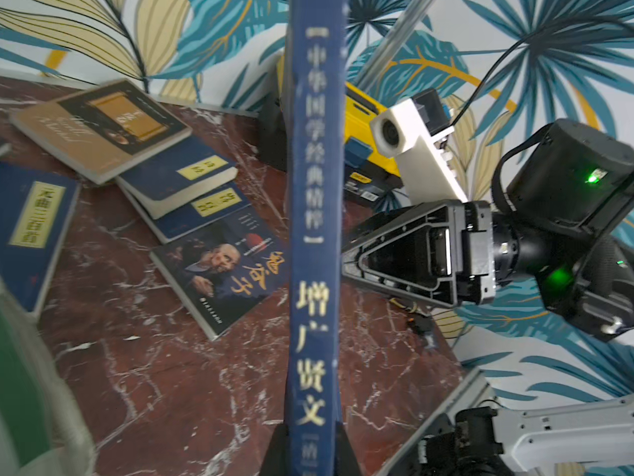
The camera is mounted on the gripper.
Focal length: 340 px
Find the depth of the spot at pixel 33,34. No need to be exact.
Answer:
The camera is 49 centimeters from the spot at pixel 33,34.
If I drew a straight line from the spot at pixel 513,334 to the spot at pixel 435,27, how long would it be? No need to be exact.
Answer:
It's about 69 centimeters.
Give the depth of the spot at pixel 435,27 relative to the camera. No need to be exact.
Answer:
Roughly 81 centimeters from the viewpoint.
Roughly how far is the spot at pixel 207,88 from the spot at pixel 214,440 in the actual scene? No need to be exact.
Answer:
Straight line: 63 centimeters.
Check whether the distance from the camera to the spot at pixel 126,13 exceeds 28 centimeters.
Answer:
yes
